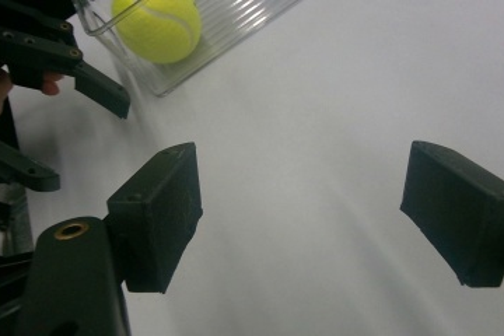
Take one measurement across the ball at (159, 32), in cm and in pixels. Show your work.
Real size ≈ 6.2 cm
Endpoints: (118, 32), (200, 32)
Size in the image = 200 - 118 = 82 px
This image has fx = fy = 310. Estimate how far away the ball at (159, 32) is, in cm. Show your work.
Distance = focal length · real size / size in the image = 310 · 6.2 / 82 = 23.4 cm
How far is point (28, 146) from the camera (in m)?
0.291
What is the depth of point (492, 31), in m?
0.202
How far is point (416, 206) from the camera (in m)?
0.098
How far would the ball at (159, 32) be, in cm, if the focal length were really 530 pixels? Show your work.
Distance = focal length · real size / size in the image = 530 · 6.2 / 82 = 40.1 cm
